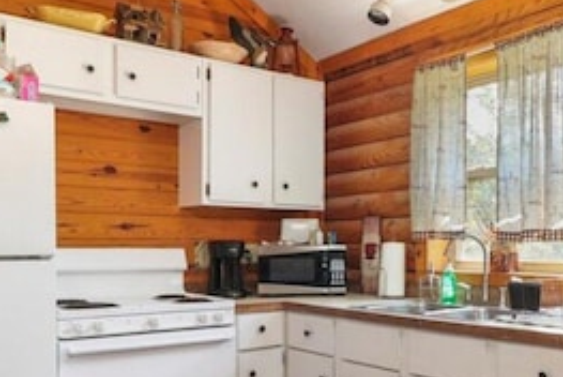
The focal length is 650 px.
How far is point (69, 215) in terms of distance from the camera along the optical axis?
137 inches

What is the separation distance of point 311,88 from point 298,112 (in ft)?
0.59

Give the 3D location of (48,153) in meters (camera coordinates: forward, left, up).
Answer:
(2.67, 0.85, 0.11)

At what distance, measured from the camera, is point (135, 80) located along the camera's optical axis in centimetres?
339

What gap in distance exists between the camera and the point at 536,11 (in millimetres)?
2802

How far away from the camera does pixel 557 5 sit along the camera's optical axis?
8.89 ft

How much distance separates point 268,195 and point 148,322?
1139mm

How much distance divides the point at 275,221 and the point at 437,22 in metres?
1.53

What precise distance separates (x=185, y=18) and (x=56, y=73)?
0.95 meters

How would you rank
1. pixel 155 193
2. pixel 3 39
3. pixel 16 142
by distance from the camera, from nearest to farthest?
1. pixel 16 142
2. pixel 3 39
3. pixel 155 193

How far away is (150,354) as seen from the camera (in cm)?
285

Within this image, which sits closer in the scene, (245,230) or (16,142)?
(16,142)

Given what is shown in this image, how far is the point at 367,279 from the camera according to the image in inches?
141

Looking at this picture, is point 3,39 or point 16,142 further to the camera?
point 3,39

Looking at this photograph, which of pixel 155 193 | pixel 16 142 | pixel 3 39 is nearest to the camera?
pixel 16 142

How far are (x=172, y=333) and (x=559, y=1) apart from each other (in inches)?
86.6

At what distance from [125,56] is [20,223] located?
1.11 metres

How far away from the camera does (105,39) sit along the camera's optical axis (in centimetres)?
334

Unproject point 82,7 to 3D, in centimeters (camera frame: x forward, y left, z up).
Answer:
(367, 97, 89)

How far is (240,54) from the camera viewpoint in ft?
12.2

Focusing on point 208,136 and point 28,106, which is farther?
point 208,136

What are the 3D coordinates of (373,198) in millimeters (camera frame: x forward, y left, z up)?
(3711, -543, -61)

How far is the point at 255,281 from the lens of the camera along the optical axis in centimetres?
389
